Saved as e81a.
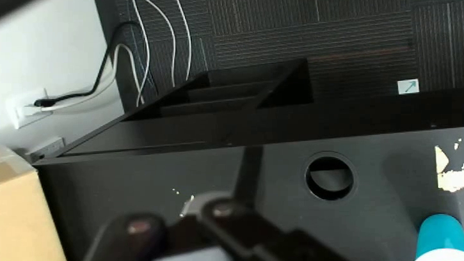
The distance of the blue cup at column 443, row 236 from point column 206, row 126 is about 44.3 centimetres.
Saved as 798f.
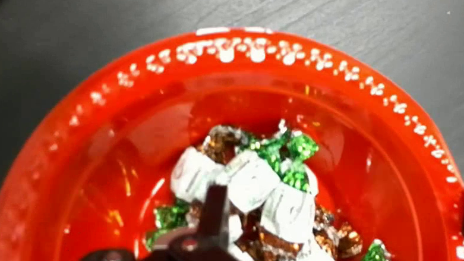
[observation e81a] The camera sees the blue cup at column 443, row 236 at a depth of 58.8 centimetres.
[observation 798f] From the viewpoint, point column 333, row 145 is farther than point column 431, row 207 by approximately 2.6 centimetres.
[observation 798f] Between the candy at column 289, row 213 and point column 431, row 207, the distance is 5.5 centimetres.
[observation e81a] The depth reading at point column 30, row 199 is 86.6 centimetres.
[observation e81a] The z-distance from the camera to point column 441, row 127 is 62.2 centimetres.
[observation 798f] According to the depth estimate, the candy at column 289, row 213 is 17.8 centimetres from the camera.
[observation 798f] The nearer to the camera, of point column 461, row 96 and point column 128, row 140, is point column 128, row 140.
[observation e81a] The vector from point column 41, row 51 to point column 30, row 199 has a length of 63.7 centimetres.
